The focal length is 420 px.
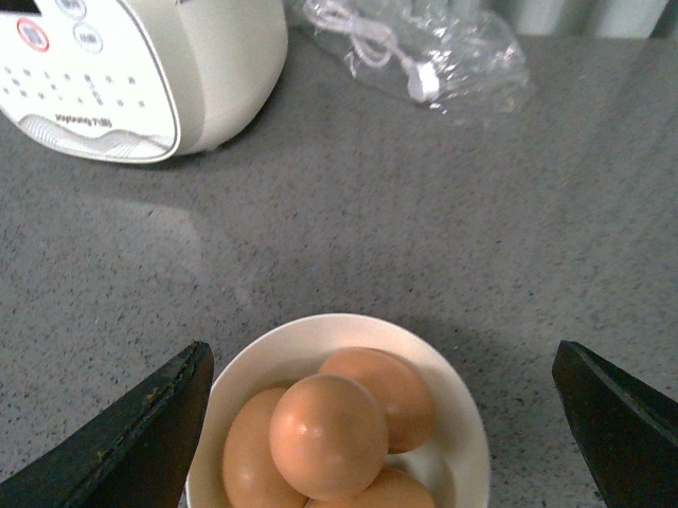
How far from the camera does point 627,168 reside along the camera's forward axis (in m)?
0.320

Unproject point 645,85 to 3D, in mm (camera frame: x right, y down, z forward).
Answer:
(284, -162, 389)

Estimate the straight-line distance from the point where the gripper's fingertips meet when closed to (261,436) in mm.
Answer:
95

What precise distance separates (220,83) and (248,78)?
0.030 metres

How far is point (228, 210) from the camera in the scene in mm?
311

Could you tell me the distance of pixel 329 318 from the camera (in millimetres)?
196

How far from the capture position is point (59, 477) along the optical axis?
6.1 cm

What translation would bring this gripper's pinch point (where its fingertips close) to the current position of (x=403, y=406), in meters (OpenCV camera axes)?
(0.019, 0.040, 0.079)

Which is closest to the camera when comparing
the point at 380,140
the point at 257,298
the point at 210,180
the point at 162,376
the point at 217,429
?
the point at 162,376

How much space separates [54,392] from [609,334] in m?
0.313

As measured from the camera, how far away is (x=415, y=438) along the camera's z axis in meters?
0.179

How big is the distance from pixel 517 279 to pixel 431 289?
55 mm

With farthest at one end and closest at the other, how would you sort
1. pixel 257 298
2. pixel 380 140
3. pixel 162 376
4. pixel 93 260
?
pixel 380 140
pixel 93 260
pixel 257 298
pixel 162 376

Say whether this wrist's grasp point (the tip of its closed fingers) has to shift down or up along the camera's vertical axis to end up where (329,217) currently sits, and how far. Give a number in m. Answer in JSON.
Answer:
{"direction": "up", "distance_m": 0.052}

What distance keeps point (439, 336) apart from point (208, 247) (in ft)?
0.536

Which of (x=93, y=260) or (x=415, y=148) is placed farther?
(x=415, y=148)

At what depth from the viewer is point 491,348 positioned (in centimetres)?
23.5

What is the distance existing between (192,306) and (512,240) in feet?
0.696

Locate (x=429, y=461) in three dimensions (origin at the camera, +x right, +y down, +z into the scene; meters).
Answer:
(0.039, 0.089, 0.183)

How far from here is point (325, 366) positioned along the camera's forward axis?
197mm

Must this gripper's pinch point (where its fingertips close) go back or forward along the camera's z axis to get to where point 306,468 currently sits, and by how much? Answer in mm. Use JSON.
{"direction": "forward", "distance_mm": 36}

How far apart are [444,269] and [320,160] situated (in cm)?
13.9

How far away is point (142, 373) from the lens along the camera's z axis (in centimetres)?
23.6

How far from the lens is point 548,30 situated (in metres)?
0.452

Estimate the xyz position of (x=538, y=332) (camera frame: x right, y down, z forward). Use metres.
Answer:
(0.114, 0.042, 0.240)

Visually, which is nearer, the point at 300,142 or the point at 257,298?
the point at 257,298

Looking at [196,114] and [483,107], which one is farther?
[483,107]
